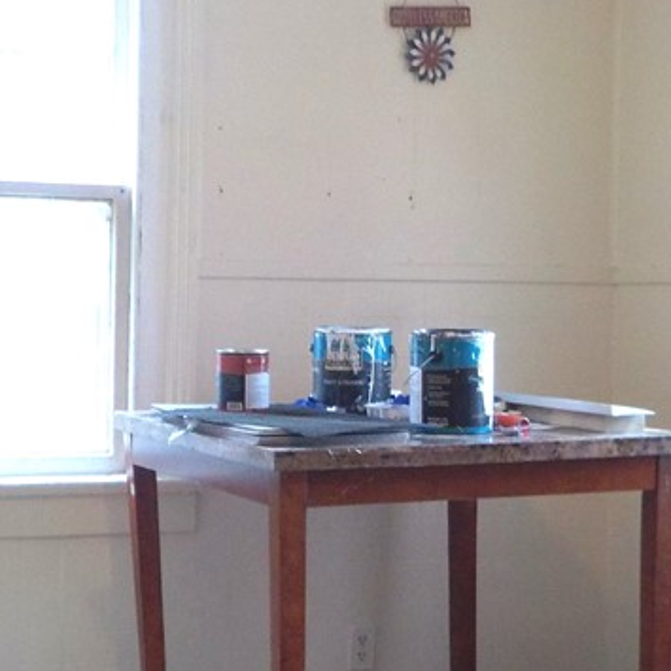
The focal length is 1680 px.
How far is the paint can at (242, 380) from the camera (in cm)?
354.4
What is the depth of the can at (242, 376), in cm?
354.4
